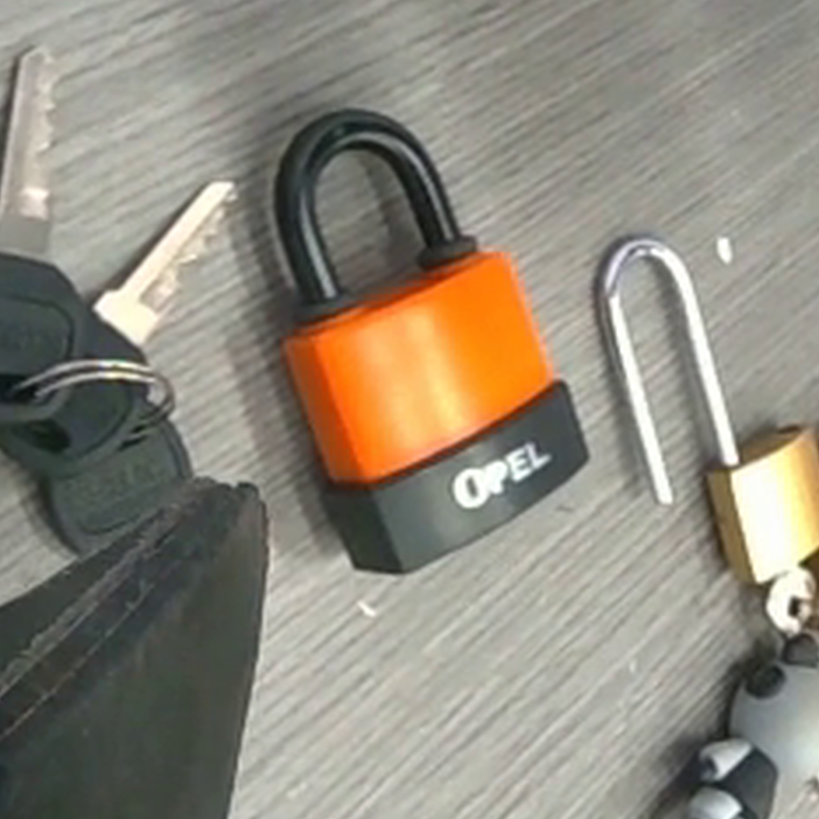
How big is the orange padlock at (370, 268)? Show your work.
True size ≈ 7.2 cm
Endpoints: (309, 124), (483, 534)
Size in the image = sqrt((483 - 309)^2 + (534 - 124)^2) = 445 px
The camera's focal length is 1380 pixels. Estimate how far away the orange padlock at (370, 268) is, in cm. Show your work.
Distance from the camera = focal length * true size / size in the image = 1380 * 7.2 / 445 = 22.3 cm
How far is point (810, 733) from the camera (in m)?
0.302
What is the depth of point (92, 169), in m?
0.204
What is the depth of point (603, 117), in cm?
27.7
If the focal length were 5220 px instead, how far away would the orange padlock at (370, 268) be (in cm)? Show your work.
Distance from the camera = focal length * true size / size in the image = 5220 * 7.2 / 445 = 84.5 cm
